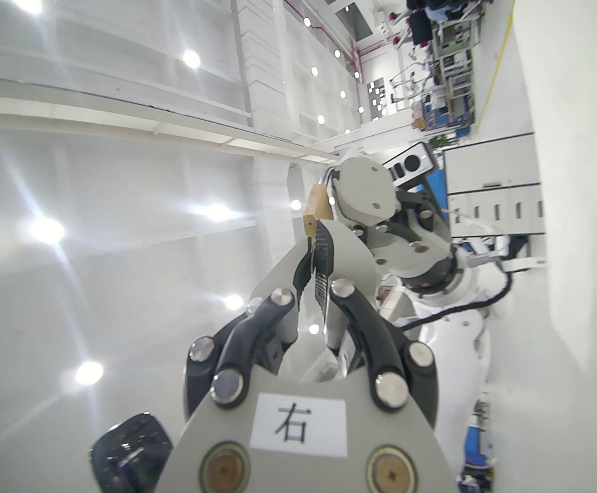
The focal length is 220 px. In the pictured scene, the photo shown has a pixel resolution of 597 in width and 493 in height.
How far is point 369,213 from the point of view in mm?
161

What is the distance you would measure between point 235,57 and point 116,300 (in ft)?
13.387

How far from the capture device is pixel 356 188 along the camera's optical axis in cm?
16.6

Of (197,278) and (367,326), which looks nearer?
(367,326)

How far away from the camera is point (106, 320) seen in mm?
2161

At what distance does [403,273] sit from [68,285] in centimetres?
291.6

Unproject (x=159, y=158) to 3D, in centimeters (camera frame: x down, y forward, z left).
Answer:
(-88.2, 283.7, 177.2)

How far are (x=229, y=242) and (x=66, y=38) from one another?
9.726ft

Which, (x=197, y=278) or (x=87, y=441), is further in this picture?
(x=197, y=278)

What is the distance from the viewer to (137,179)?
102.27 inches

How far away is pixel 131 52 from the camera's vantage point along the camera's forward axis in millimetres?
2654

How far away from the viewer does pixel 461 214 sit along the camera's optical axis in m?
1.965

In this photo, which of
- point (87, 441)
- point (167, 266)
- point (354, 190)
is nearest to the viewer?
point (354, 190)

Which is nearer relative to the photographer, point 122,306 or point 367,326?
point 367,326

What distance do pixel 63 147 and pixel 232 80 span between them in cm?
267.3

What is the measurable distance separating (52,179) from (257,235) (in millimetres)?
2566

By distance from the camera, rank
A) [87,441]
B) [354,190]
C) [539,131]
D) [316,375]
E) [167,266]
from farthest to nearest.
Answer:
1. [316,375]
2. [167,266]
3. [87,441]
4. [539,131]
5. [354,190]

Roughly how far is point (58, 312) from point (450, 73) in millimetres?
7268

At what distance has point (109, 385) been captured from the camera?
6.900 feet

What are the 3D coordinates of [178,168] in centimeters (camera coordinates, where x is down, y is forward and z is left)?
(-79.8, 302.4, 162.2)

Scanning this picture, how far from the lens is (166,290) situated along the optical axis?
2.767m

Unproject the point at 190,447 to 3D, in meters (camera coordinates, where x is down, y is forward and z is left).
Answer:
(0.054, 0.050, 0.026)

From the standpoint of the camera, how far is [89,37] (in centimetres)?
222.8
